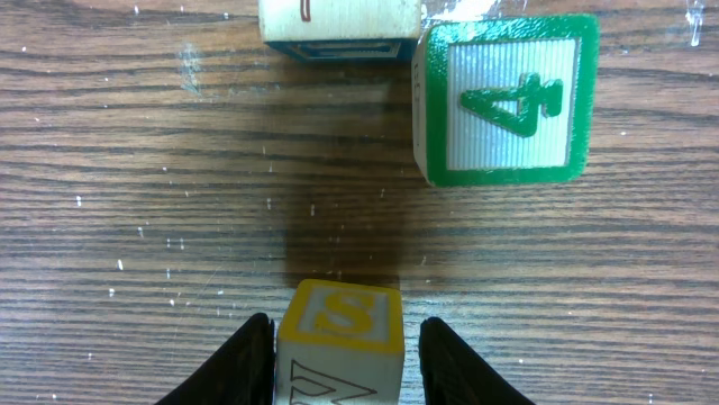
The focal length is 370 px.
(1) Please report the distance between the lens and point [116, 306].
Solution: around 11.8 centimetres
(2) Quick check: how far is point [171, 117] from point [301, 315]?
Solution: around 6.5 centimetres
(3) dist point [676, 322] to point [116, 306]?
Solution: around 17.3 centimetres
(4) What's the distance from my viewpoint to point [171, 117]?
Solution: around 10.1 centimetres
(5) How far does the camera sit from point [676, 322]?
Solution: around 10.6 centimetres
